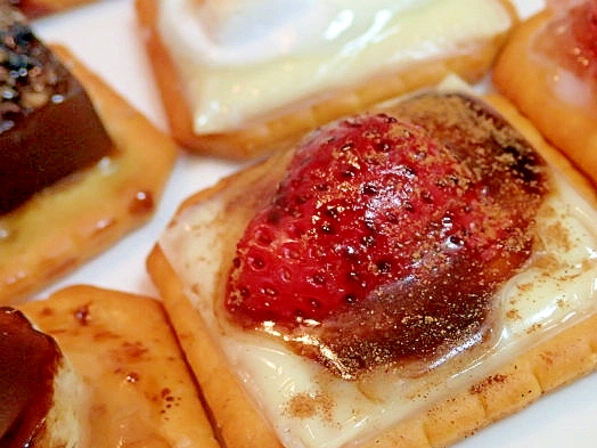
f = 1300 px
- Would the roasted strawberry located at <387, 235> go between two walls 1.2 cm apart?
- no
